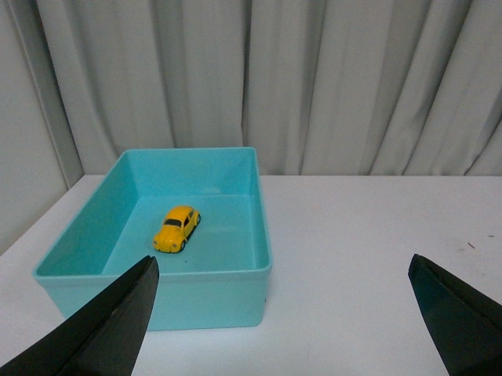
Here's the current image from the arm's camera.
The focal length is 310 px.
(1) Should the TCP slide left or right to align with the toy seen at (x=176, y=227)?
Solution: left
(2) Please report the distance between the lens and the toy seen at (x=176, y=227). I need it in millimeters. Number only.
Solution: 457
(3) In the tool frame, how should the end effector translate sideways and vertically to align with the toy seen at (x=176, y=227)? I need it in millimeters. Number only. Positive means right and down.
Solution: -116, 203
